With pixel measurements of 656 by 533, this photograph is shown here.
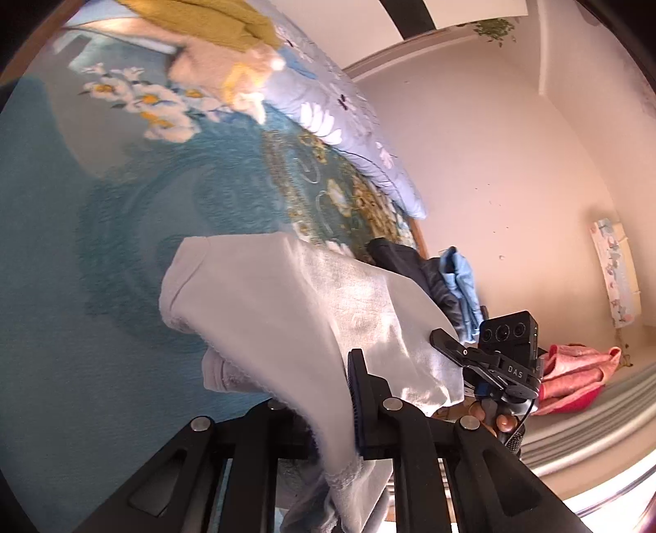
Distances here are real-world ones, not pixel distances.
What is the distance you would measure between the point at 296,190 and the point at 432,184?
7.116 ft

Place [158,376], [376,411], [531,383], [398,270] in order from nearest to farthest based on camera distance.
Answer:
[376,411], [158,376], [531,383], [398,270]

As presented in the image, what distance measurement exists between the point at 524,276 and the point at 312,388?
2.260 metres

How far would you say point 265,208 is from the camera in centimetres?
29.0

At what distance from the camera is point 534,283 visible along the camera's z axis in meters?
1.611

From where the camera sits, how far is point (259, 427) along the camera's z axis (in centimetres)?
6.9

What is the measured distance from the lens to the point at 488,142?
5.807 feet

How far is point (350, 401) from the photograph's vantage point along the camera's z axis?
0.097m

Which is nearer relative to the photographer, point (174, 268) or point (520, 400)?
point (174, 268)

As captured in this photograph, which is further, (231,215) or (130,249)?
(231,215)

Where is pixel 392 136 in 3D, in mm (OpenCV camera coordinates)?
(650, -1633, 2307)

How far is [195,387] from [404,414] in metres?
0.152

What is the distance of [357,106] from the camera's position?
0.863m

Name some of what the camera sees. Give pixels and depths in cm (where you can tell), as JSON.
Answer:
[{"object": "teal floral bedspread", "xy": [62, 254]}, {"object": "pale grey-white garment", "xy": [287, 304], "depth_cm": 11.2}]

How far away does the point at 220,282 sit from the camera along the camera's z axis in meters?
0.096

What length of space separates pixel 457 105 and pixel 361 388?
9.769ft

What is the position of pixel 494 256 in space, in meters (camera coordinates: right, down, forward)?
(1.381, -0.271, 1.812)

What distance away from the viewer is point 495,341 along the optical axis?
10.47 inches
